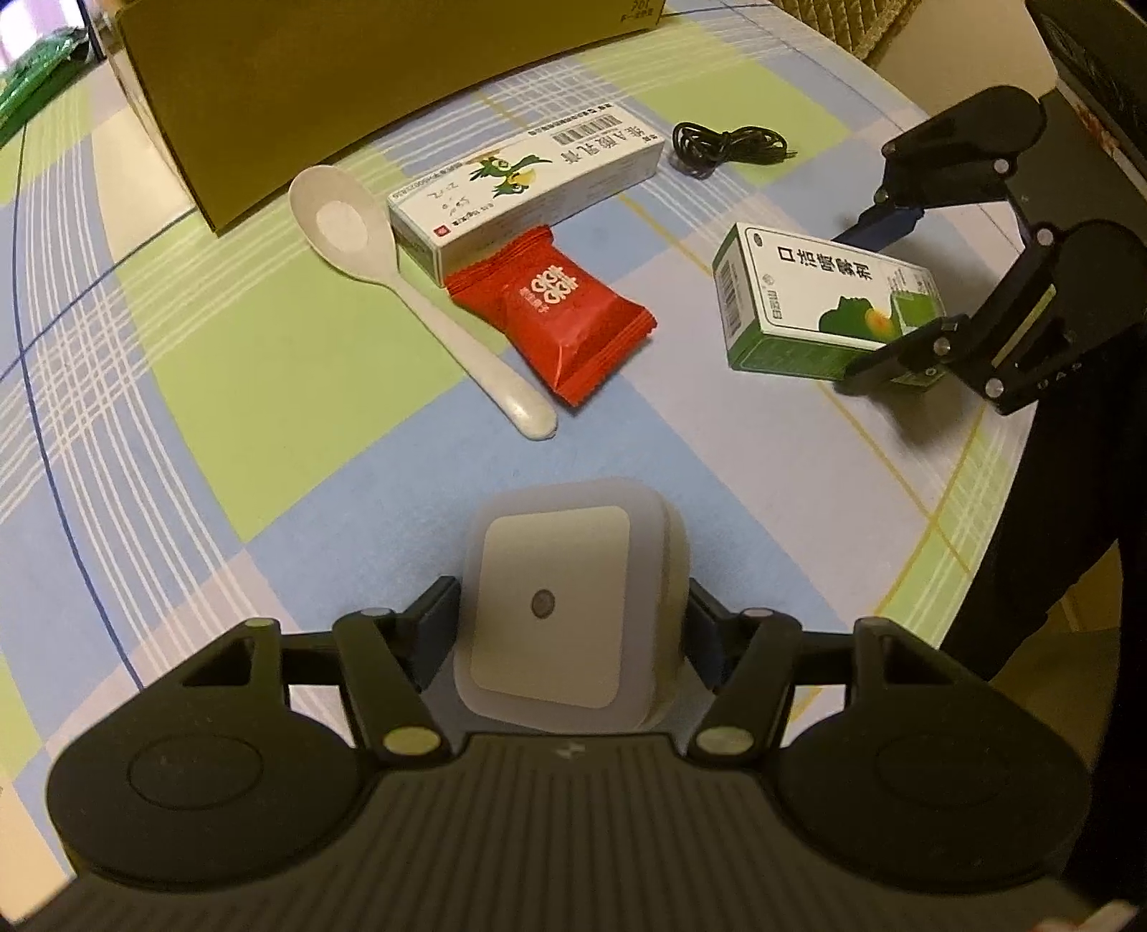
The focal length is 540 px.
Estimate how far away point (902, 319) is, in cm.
19.5
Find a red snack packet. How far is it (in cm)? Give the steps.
Position in the image: (571, 325)
Endpoints: (513, 343), (582, 268)
Size in the image = √((582 - 513)² + (343 - 268)²) = 102 px
Real size ≈ 3.7 cm
Distance = focal length · real size / size in the image = 540 · 3.7 / 102 = 19.6 cm
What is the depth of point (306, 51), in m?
0.149
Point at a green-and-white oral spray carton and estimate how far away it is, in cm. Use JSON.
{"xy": [806, 305], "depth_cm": 18.9}
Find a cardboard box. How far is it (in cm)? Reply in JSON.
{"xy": [547, 173], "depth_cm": 19.6}
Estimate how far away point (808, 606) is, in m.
0.182
